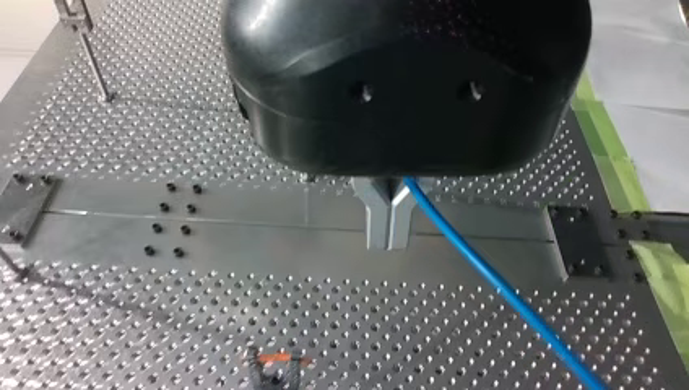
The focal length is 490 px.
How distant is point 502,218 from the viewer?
585mm

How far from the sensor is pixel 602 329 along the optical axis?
1.652 ft

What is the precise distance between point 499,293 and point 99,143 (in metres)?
0.51

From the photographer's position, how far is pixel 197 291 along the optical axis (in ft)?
1.64

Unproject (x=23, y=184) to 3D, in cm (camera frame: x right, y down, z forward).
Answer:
(-37.1, -2.5, 56.6)

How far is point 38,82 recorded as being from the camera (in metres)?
0.69

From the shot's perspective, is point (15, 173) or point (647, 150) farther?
point (647, 150)

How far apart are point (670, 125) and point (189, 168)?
2.208 ft

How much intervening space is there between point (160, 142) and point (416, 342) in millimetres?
402

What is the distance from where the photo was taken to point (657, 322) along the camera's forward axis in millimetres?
512

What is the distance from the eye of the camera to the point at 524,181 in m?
0.63

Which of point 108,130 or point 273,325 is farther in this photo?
point 108,130

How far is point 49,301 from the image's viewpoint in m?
0.48

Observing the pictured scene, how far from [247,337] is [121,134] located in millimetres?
333

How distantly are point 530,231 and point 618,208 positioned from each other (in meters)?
0.12

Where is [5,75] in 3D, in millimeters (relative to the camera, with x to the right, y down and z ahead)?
(-1190, -453, 1713)

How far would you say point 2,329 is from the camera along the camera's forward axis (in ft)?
1.52

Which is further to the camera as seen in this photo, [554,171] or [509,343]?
[554,171]

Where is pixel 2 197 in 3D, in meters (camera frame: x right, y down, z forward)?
(-0.386, -0.010, 0.552)

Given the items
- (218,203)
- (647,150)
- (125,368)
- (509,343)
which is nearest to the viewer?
(125,368)

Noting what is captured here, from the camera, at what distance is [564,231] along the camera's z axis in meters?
0.57

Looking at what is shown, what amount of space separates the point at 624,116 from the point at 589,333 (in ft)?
1.25

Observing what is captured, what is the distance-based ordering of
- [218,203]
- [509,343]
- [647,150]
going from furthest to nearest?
1. [647,150]
2. [218,203]
3. [509,343]
